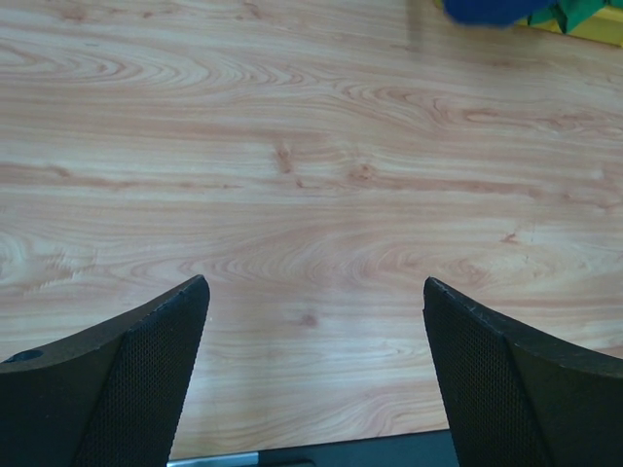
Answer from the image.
**Question:** How far is the surface at column 408, row 36 from me, looking through this camera? Measure in cm.
**Answer:** 47.3 centimeters

**Question:** Along the viewing direction, how far away is the surface at column 331, row 296? Measure in cm.
**Answer:** 38.7 centimeters

**Question:** Please report the distance between the lens and the surface at column 210, row 70. Measure in cm.
**Answer:** 40.2 centimeters

